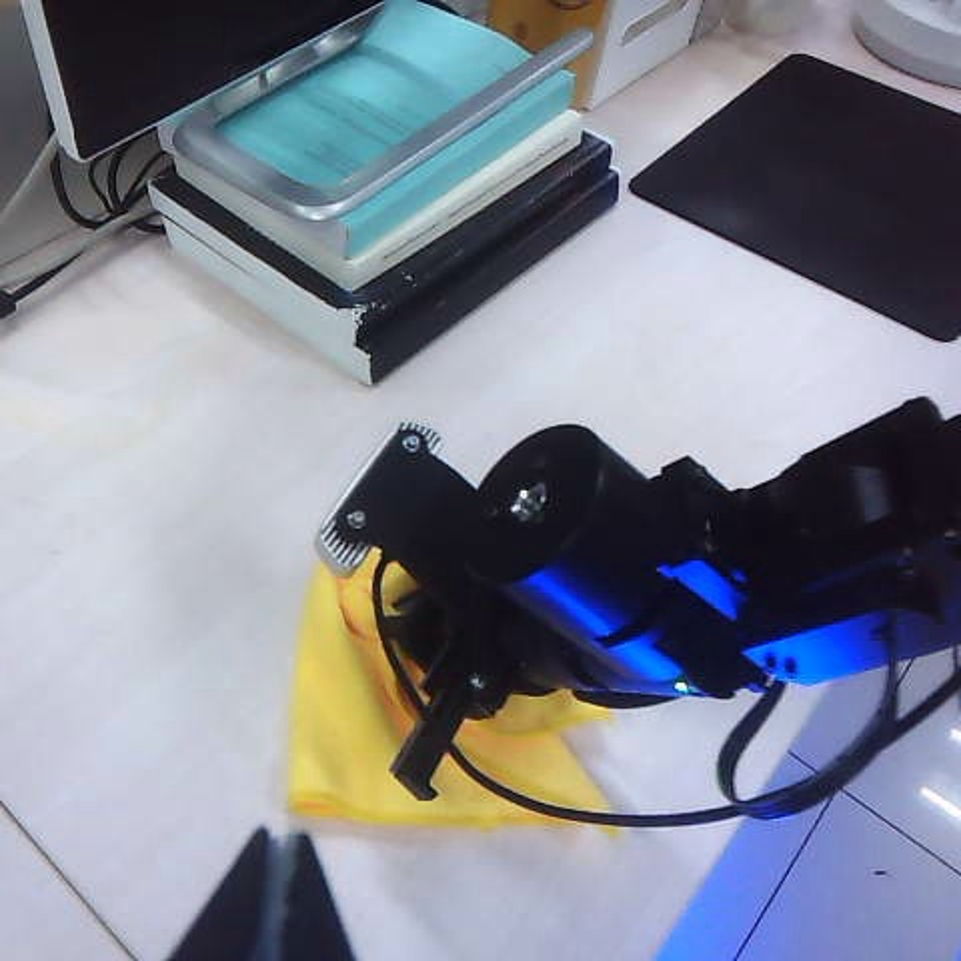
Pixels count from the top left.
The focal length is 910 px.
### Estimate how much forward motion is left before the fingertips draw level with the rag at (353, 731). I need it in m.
Around 0.269 meters forward.

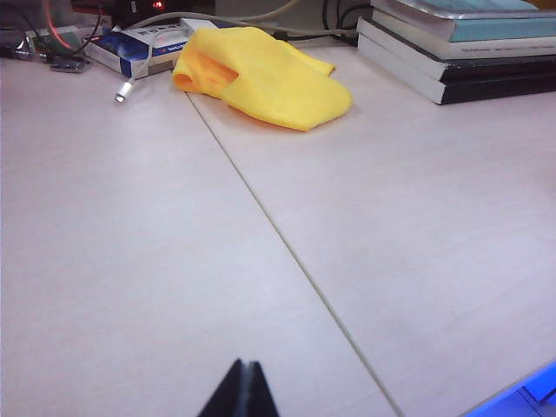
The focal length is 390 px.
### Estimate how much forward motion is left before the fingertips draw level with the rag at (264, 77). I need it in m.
Around 0.396 meters forward.

